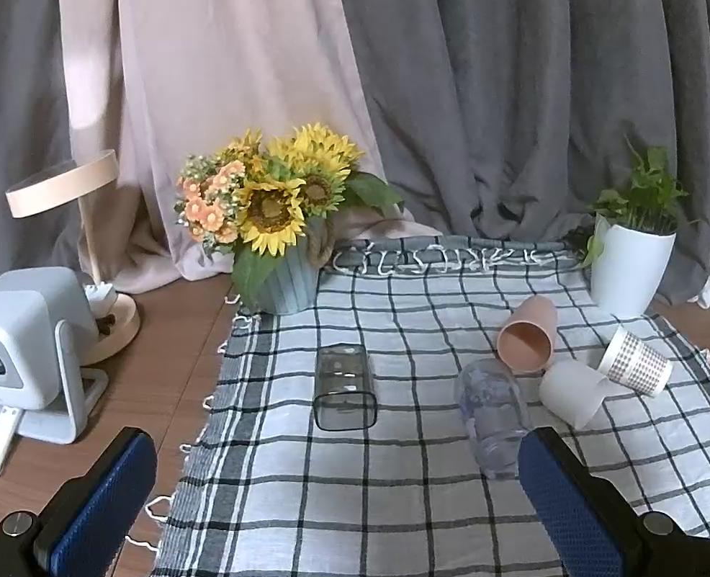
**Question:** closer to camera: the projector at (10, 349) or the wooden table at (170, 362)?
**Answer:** the projector

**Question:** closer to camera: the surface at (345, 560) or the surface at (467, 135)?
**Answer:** the surface at (345, 560)

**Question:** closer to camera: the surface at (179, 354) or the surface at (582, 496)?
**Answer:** the surface at (582, 496)

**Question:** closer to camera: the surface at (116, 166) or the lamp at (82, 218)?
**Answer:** the surface at (116, 166)

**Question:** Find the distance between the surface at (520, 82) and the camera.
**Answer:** ~62.0 cm

